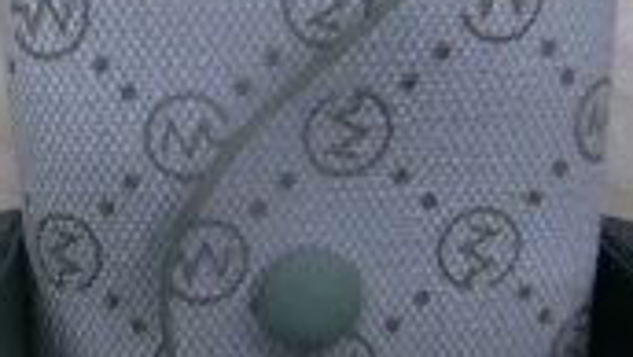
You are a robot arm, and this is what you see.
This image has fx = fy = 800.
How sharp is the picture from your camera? It is somewhat blurry and low in resolution.
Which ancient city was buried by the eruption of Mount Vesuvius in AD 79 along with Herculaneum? Pompeii
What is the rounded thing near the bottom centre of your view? A green button-like fastener
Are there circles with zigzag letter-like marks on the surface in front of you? Yes, there are several.
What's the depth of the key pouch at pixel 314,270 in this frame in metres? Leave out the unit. 0.076
